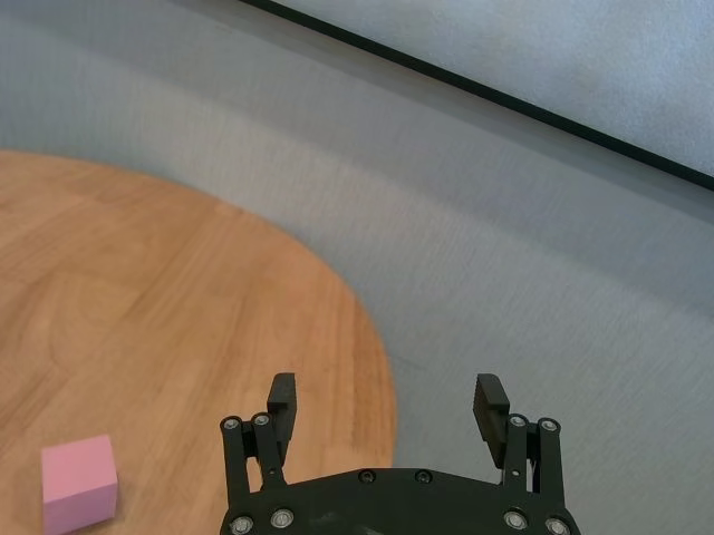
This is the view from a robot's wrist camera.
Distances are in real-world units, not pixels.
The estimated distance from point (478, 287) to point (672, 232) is twenty-one centimetres.
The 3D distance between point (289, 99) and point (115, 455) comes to forty-one centimetres.
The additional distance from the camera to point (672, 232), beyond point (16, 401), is twenty-one centimetres.
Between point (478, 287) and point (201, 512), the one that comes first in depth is point (201, 512).
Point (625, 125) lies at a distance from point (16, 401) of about fifty-four centimetres.
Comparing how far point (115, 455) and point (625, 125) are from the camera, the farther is point (625, 125).
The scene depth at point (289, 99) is fifty-two centimetres.
